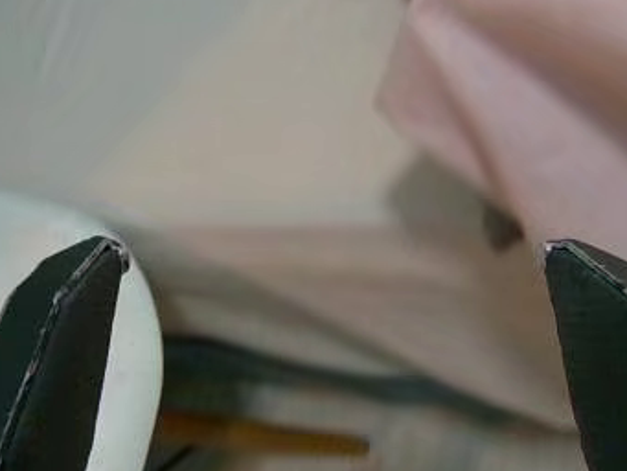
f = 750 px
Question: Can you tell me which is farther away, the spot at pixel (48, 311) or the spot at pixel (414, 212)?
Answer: the spot at pixel (414, 212)

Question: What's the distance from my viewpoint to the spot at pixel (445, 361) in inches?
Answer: about 20.7 inches

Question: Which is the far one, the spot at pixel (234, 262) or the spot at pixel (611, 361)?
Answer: the spot at pixel (234, 262)

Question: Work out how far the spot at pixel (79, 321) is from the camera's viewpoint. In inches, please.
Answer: about 3.6 inches

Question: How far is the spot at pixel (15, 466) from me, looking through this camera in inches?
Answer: about 2.9 inches

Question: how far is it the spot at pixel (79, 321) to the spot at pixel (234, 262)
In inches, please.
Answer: about 16.1 inches

